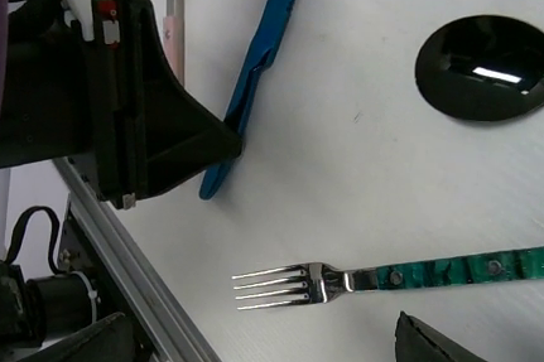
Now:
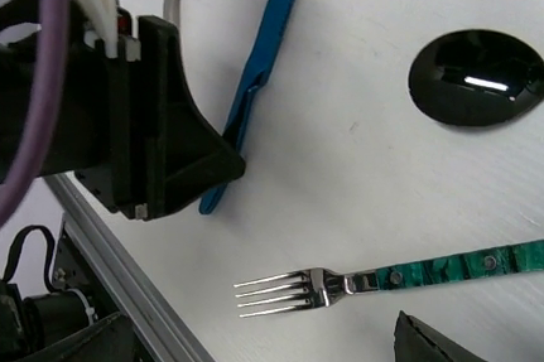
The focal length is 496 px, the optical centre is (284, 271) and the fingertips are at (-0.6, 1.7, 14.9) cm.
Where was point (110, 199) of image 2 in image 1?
[97, 188]
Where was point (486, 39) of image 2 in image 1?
[498, 26]
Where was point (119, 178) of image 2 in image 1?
[105, 165]
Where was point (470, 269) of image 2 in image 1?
[473, 273]
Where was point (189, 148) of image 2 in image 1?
[177, 125]
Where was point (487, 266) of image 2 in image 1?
[491, 271]
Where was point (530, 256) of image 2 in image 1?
[537, 263]
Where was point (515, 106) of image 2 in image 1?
[528, 100]
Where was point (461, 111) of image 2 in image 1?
[469, 104]
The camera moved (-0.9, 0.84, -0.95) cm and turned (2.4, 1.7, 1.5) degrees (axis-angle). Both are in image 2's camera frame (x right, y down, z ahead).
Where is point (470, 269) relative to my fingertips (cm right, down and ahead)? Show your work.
Match in image 1: (473, 273)
Lens distortion: small
Without the rotation = (473, 273) rotated by (-2.4, -1.7, -1.5) degrees = (457, 289)
Disparity in y = 289 − 269 = 20 px
Pixels from centre = 289 − 271 = 18 px
Depth = (focal length × move down − pixels from centre × move ahead) ÷ disparity = (496 × 0.84 − 18 × (-0.95)) ÷ 20 = (416.64 − (-17.1)) ÷ 20 = 433.74 ÷ 20 = 21.7 cm
Right of the camera = (x − centre x) × depth ÷ focal length = (470 − 284) × 21.7 ÷ 496 = 8.1 cm
Down from the camera = (y − centre y) × depth ÷ focal length = (269 − 271) × 21.7 ÷ 496 = -0.1 cm
Offset = (right, down, depth) − fingertips = (8.1, -0.1, 21.7) − (-0.6, 1.7, 14.9) = (8.7, -1.8, 6.8) cm
Is that point where the fingertips would close? no
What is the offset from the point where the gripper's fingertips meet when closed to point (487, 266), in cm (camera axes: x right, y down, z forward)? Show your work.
Match in image 1: (491, 271)
Lens distortion: small
Without the rotation = (491, 271) rotated by (-2.4, -1.7, -1.5) degrees = (474, 286)
Disparity in y = 286 − 266 = 20 px
Pixels from centre = 286 − 271 = 15 px
Depth = (focal length × move down − pixels from centre × move ahead) ÷ disparity = (496 × 0.84 − 15 × (-0.95)) ÷ 20 = (416.64 − (-14.25)) ÷ 20 = 430.89 ÷ 20 = 21.5 cm
Right of the camera = (x − centre x) × depth ÷ focal length = (487 − 284) × 21.5 ÷ 496 = 8.8 cm
Down from the camera = (y − centre y) × depth ÷ focal length = (266 − 271) × 21.5 ÷ 496 = -0.2 cm
Offset = (right, down, depth) − fingertips = (8.8, -0.2, 21.5) − (-0.6, 1.7, 14.9) = (9.4, -1.9, 6.6) cm
Is that point where the fingertips would close? no
